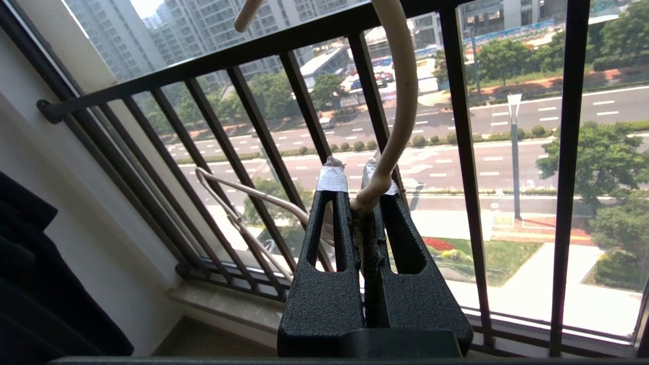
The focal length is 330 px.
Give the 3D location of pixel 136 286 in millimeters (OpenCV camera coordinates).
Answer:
(-747, 404, 1262)

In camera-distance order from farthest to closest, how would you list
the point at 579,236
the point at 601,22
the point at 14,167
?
the point at 14,167, the point at 579,236, the point at 601,22

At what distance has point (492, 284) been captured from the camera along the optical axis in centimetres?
71.0

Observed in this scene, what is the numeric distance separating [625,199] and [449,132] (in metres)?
0.271

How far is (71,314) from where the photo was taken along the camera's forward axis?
0.767m

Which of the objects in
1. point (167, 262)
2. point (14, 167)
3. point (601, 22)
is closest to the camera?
point (601, 22)

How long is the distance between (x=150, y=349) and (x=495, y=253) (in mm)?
1372

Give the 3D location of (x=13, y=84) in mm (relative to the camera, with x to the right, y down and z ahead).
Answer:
(-819, -256, 843)

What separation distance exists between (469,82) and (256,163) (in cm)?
53.5

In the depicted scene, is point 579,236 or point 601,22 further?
point 579,236

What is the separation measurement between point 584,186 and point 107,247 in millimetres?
1363

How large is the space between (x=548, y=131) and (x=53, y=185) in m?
1.267

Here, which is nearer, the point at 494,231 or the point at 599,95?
the point at 599,95

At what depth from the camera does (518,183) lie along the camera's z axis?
53.7cm

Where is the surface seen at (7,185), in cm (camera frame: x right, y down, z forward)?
(-69.4, 0.6, 70.0)

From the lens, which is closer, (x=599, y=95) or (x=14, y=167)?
(x=599, y=95)

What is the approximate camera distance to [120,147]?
3.400ft

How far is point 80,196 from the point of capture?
3.444ft

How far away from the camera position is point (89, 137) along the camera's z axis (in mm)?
993

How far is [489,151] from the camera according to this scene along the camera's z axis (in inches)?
20.65

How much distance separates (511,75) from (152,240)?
127.2 centimetres

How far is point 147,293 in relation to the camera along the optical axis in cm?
131.2

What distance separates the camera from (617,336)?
2.148 ft
